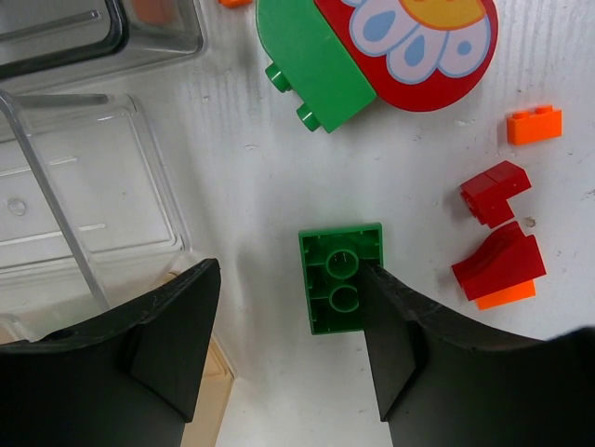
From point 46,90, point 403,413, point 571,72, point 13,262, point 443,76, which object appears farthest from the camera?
point 13,262

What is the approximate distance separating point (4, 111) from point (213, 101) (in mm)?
89

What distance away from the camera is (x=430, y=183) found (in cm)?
15.0

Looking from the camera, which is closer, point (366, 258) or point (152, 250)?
point (366, 258)

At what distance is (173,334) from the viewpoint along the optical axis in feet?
0.326

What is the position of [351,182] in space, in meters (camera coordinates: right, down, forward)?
(0.022, -0.020, 0.153)

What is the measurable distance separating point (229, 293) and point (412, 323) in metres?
0.117

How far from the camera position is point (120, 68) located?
0.471 ft

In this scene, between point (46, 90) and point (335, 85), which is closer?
point (335, 85)

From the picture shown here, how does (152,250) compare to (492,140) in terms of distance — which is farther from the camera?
(152,250)

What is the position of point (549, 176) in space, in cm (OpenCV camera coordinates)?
(10.0, -2.1, 14.4)

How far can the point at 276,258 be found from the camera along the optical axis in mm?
171

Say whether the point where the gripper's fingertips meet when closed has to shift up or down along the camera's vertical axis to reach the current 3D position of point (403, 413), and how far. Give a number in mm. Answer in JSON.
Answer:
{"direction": "down", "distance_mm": 28}

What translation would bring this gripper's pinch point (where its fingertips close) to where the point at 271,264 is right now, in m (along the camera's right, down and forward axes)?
(-0.007, 0.000, 0.022)

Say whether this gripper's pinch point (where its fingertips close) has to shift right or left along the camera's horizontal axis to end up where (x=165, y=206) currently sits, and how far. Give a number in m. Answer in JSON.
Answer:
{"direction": "left", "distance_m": 0.056}

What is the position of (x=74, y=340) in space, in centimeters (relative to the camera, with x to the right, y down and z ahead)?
(-4.4, 2.2, 7.0)

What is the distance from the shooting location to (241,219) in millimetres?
165

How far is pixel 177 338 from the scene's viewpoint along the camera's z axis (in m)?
0.102

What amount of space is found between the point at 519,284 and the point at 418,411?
0.102m

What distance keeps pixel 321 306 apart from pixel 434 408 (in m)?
0.093

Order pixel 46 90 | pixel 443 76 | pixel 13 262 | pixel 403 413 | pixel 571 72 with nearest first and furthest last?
pixel 403 413, pixel 443 76, pixel 571 72, pixel 46 90, pixel 13 262

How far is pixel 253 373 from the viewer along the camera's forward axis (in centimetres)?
19.9

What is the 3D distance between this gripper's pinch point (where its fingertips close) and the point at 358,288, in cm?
3.0

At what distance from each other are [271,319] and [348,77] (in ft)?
0.400

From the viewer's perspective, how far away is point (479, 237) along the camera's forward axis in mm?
157

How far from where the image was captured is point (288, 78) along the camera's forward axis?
0.364ft

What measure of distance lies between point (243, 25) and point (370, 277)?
0.103 m
